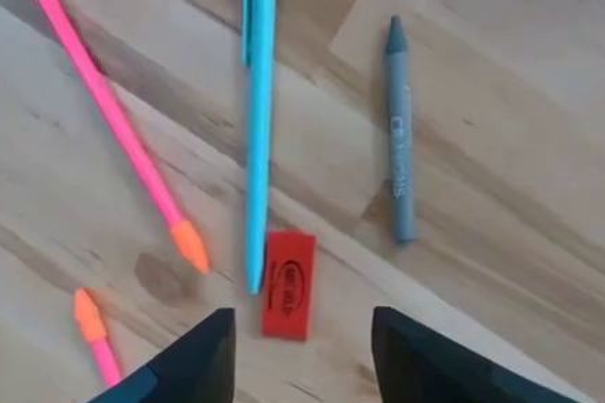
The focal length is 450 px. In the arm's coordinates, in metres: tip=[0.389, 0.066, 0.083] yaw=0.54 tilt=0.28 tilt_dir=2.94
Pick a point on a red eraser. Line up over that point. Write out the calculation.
Red eraser: at (286, 302)
Going straight down, the gripper lands at: (334, 257)
Gap right in the image ≈ -0.020 m
Gap up in the image ≈ -0.021 m
Image right, in the arm's axes = (cos(yaw), sin(yaw)) = (cos(0.54), sin(0.54)) = (0.858, 0.514)
Image up, in the arm's axes = (-sin(yaw), cos(yaw)) = (-0.514, 0.858)
Move = gap right × image right + gap up × image up = -0.020 × (0.858, 0.514) + (-0.021) × (-0.514, 0.858) = (-0.006, -0.028) m
Target = tip + move = (0.389, 0.066) + (-0.006, -0.028) = (0.383, 0.038) m
Length of the move = √((-0.006)² + (-0.028)²) = 0.029 m
Lined up before moving (within 0.02 m)? 0.029 ≥ 0.02, so no
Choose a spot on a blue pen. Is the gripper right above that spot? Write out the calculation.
Blue pen: at (258, 140)
Going straight down, the gripper lands at: (334, 257)
Gap right in the image ≈ -0.032 m
Gap up in the image ≈ 0.050 m
Image right, in the arm's axes = (cos(yaw), sin(yaw)) = (cos(0.54), sin(0.54)) = (0.858, 0.514)
Image up, in the arm's axes = (-sin(yaw), cos(yaw)) = (-0.514, 0.858)
Move = gap right × image right + gap up × image up = -0.032 × (0.858, 0.514) + 0.050 × (-0.514, 0.858) = (-0.053, 0.026) m
Target = tip + move = (0.389, 0.066) + (-0.053, 0.026) = (0.336, 0.092) m
Length of the move = √((-0.053)² + 0.026²) = 0.059 m
Lined up (within 0.02 m)? 0.059 ≥ 0.02, so no
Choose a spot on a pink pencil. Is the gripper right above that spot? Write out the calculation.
Pink pencil: at (123, 145)
Going straight down, the gripper lands at: (334, 257)
Gap right in the image ≈ -0.092 m
Gap up in the image ≈ 0.048 m
Image right, in the arm's axes = (cos(yaw), sin(yaw)) = (cos(0.54), sin(0.54)) = (0.858, 0.514)
Image up, in the arm's axes = (-sin(yaw), cos(yaw)) = (-0.514, 0.858)
Move = gap right × image right + gap up × image up = -0.092 × (0.858, 0.514) + 0.048 × (-0.514, 0.858) = (-0.104, -0.006) m
Target = tip + move = (0.389, 0.066) + (-0.104, -0.006) = (0.285, 0.060) m
Length of the move = √((-0.104)² + (-0.006)²) = 0.104 m
Lined up (within 0.02 m)? 0.104 ≥ 0.02, so no
